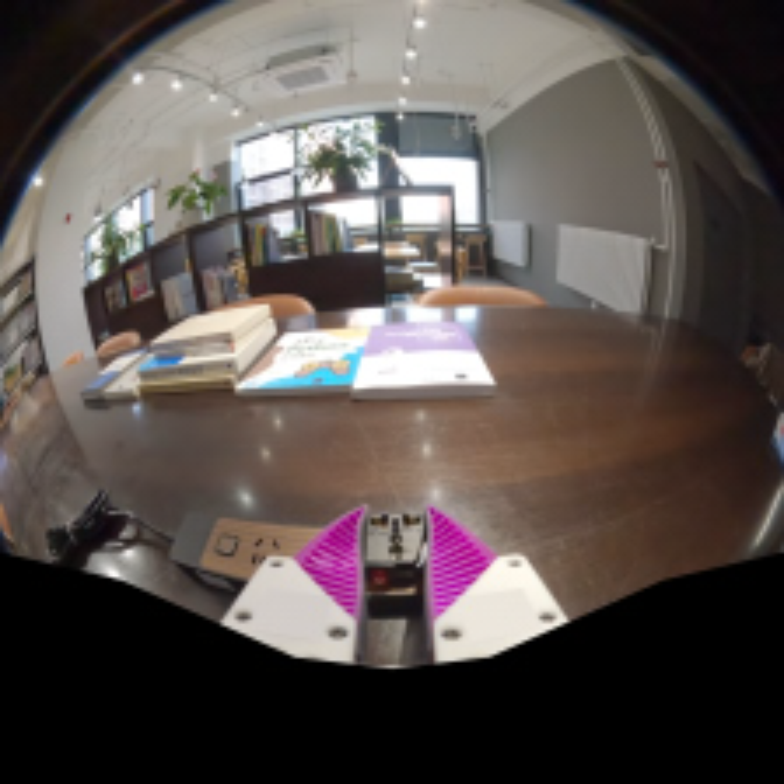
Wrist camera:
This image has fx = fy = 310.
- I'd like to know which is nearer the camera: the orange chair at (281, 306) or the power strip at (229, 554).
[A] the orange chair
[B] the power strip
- [B] the power strip
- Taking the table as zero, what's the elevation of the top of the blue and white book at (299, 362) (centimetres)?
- 1.5 centimeters
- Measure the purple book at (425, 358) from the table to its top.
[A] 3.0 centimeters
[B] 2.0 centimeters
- [B] 2.0 centimeters
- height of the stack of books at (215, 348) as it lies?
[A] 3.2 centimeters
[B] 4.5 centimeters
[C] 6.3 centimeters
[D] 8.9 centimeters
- [D] 8.9 centimeters
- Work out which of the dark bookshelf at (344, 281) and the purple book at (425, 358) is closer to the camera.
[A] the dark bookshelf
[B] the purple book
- [B] the purple book
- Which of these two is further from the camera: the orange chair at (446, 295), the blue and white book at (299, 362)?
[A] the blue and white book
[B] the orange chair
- [B] the orange chair
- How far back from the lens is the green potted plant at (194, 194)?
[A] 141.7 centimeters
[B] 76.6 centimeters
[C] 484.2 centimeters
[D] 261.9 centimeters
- [A] 141.7 centimeters
